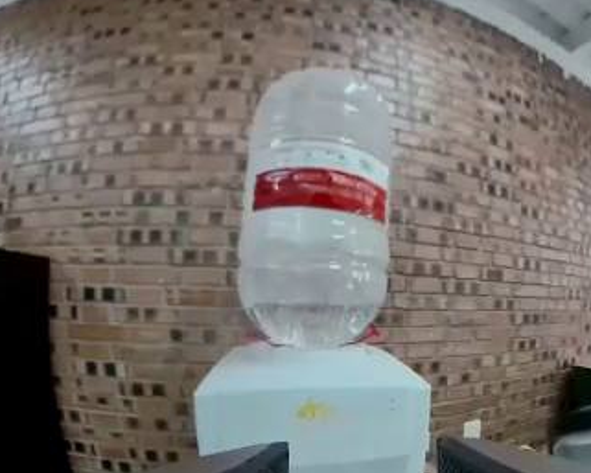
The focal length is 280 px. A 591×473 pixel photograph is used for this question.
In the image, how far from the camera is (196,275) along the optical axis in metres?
0.875

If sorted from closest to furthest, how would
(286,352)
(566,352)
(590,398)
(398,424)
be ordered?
1. (398,424)
2. (286,352)
3. (590,398)
4. (566,352)

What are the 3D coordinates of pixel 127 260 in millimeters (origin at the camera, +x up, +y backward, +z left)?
(-56, -874, 537)

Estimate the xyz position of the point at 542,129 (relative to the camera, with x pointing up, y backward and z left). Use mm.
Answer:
(634, -1079, -1195)

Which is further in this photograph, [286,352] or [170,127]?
[170,127]

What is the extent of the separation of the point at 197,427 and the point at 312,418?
0.456ft

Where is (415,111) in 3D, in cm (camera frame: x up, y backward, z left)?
(51.3, -102.1, -43.9)

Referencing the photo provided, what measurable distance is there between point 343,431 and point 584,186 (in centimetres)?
178.5

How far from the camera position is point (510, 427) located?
2.599 feet

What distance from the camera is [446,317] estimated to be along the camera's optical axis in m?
0.880

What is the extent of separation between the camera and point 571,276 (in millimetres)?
944

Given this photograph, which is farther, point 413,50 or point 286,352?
point 413,50

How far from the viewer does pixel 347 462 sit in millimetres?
269

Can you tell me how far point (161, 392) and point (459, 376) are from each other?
107.3cm

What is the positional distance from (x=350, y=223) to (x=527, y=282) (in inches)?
42.49

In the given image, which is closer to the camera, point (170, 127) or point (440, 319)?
point (440, 319)

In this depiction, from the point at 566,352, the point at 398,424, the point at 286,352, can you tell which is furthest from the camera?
the point at 566,352

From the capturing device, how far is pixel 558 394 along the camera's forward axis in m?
0.825

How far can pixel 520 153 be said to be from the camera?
103.4 centimetres

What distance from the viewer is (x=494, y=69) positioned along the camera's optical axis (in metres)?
1.116

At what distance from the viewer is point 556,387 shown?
833 millimetres

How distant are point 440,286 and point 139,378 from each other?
3.558 feet

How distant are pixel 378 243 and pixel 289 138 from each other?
196mm
